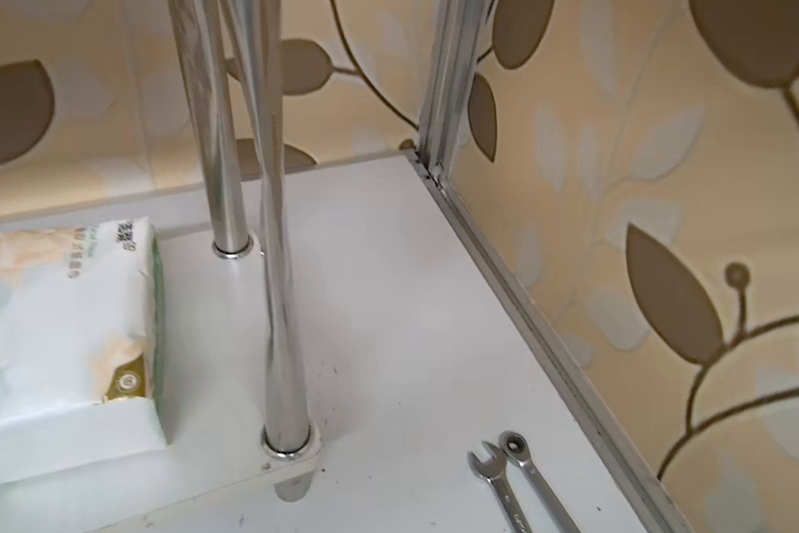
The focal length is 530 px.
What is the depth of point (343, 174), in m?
0.608
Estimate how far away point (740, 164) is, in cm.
30.5
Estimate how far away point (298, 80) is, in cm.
53.9
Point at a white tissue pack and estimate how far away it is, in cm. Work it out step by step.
Location: (64, 366)
Edge pixels: (54, 230), (59, 470)
Size in the image = sqrt((59 - 54)^2 + (470 - 230)^2) = 240 px
True size: about 13.4 cm
Distance from the camera = focal length * true size / size in the image = 530 * 13.4 / 240 = 29.6 cm
